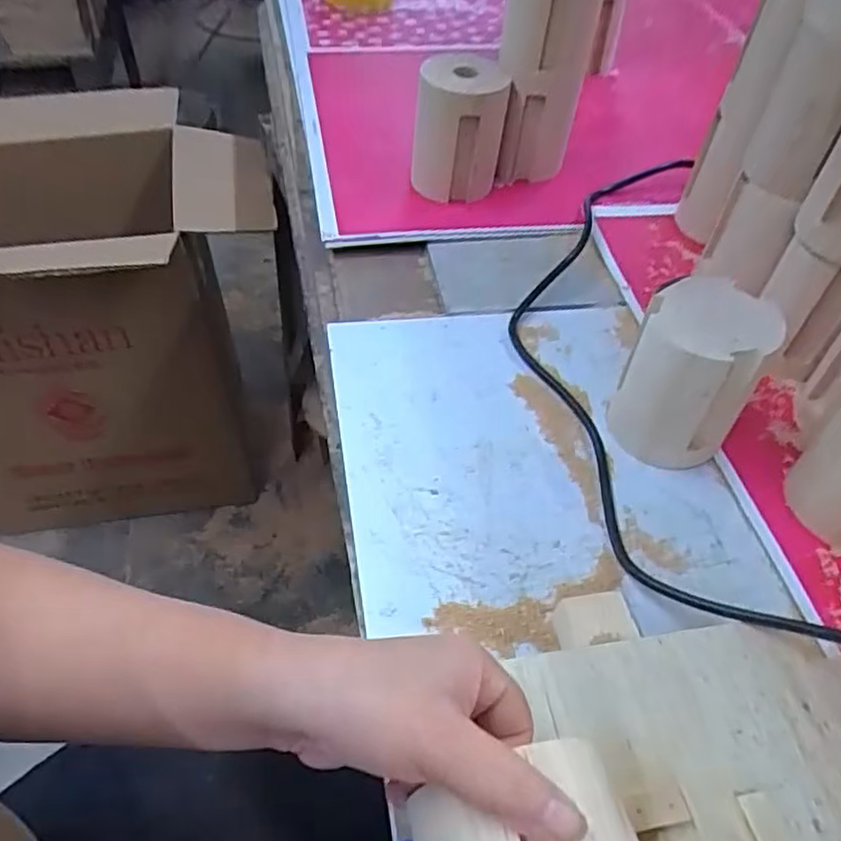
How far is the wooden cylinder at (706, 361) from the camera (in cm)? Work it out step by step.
Endpoints: (734, 284), (643, 463)
Actual size ~ 13.3 cm
Size in the image = sqrt((734 - 643)**2 + (463 - 284)**2) = 201 px
Focal length ~ 680 px
Depth = focal length * actual size / size in the image = 680 * 13.3 / 201 = 45.0 cm
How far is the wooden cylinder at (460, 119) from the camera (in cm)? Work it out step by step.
Endpoints: (466, 52), (454, 202)
Actual size ~ 14.4 cm
Size in the image = sqrt((466 - 454)**2 + (202 - 52)**2) = 150 px
Depth = focal length * actual size / size in the image = 680 * 14.4 / 150 = 65.3 cm
